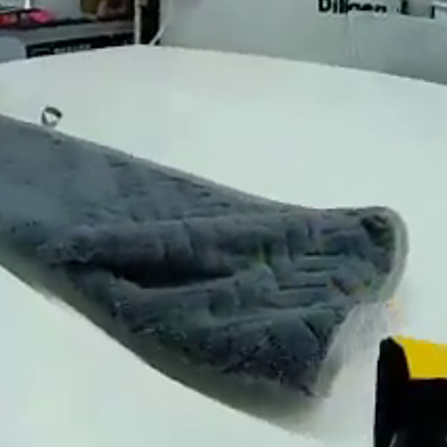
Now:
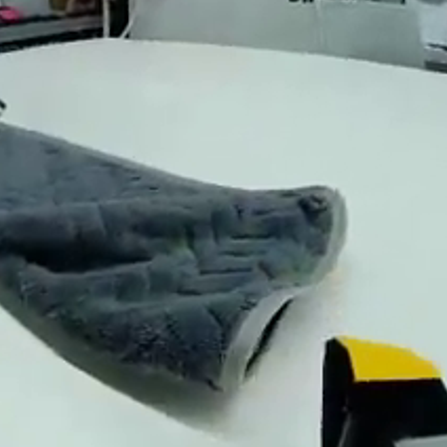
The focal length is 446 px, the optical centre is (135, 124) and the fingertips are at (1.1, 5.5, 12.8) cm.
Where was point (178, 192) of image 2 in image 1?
[250, 210]
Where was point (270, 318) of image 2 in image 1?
[354, 330]
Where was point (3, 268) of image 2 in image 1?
[90, 283]
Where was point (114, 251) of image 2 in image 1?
[200, 268]
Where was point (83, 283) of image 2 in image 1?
[175, 298]
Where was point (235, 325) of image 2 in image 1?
[329, 337]
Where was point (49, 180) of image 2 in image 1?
[120, 194]
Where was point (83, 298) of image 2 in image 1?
[179, 313]
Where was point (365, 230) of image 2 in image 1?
[419, 248]
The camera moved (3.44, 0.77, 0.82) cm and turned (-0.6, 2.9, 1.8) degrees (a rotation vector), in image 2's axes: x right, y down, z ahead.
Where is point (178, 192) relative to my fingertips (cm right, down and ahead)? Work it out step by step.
Match in image 1: (250, 210)
Lens distortion: small
With the camera's turn undone = (250, 210) rotated by (0.6, -2.9, -1.8) degrees = (229, 201)
Parallax in x = 229 - 178 = 51 px
Pixels from centre = 229 - 135 = 94 px
Depth = (focal length * move right - pixels from centre * move ahead) / parallax = (446 * 3.44 - 94 * 0.82) / 51 = (1534.24 - 77.08) / 51 = 1457.16 / 51 = 28.6 cm
Right of the camera = (x - centre x) * depth / focal length = (178 - 135) * 28.6 / 446 = 2.8 cm
Down from the camera = (y - centre y) * depth / focal length = (192 - 124) * 28.6 / 446 = 4.4 cm
Offset = (right, down, depth) - fingertips = (2.8, 4.4, 28.6) - (1.1, 5.5, 12.8) = (1.7, -1.1, 15.8) cm
Would the fingertips close on that exact spot? no
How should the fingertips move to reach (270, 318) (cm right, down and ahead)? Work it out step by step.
Match in image 1: (354, 330)
Lens distortion: too large to triangulate
Depth by eye: about 14.3 cm
Right of the camera: about 4.8 cm
Down from the camera: about 6.9 cm
Offset = (right, down, depth) - fingertips = (4.8, 6.9, 14.3) - (1.1, 5.5, 12.8) = (3.7, 1.4, 1.5) cm
Would the fingertips close on that exact spot? no
